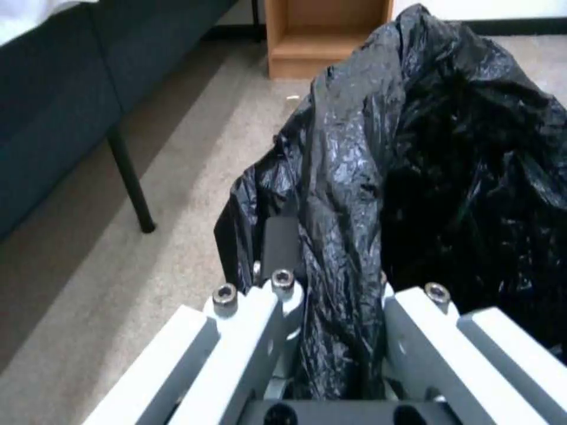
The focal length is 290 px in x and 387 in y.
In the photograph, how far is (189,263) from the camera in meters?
0.530

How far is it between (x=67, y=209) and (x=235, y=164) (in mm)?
386

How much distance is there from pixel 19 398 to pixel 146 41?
1.509 feet

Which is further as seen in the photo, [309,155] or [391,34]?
[391,34]

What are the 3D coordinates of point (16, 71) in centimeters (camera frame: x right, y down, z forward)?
(-28.6, -11.3, 30.8)

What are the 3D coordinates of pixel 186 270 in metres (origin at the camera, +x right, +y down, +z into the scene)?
(-0.173, 0.080, 0.520)

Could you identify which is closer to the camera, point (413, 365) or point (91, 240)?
point (413, 365)

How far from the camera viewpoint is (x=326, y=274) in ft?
0.308

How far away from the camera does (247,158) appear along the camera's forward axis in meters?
0.733

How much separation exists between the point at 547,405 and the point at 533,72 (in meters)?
1.242

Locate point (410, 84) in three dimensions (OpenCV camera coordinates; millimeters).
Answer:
(63, -46, 141)

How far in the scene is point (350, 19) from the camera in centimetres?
116.2

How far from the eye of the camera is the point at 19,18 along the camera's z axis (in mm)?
268

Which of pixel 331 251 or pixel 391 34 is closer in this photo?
pixel 331 251

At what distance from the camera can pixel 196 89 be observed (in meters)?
1.020

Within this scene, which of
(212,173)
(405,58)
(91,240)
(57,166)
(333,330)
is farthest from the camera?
(212,173)

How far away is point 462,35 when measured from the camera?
0.150 meters

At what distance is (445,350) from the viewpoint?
68mm

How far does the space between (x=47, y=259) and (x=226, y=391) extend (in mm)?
661

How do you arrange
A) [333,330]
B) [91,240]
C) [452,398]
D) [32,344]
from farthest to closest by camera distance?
1. [91,240]
2. [32,344]
3. [333,330]
4. [452,398]

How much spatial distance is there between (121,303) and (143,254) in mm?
85

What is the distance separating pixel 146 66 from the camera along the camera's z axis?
0.525 meters

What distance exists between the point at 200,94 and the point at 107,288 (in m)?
0.632
